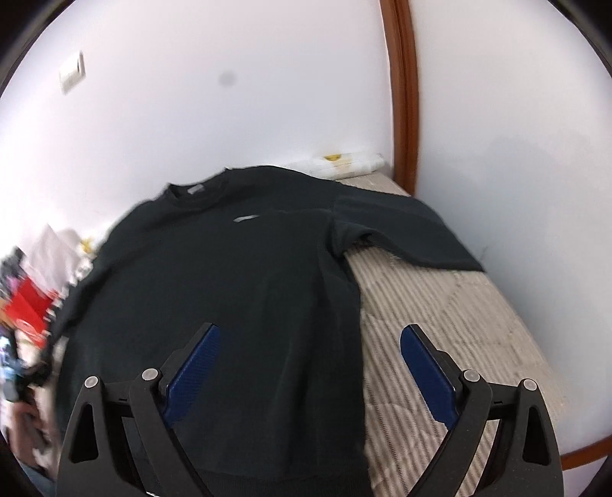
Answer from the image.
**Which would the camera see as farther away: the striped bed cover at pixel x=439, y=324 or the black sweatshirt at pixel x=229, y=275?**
black sweatshirt

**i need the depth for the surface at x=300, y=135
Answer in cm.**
51.5

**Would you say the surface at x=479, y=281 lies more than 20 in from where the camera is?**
No

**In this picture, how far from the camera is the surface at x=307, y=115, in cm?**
48.7

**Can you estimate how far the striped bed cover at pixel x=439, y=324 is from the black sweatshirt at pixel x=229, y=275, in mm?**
287

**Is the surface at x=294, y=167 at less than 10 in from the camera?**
No

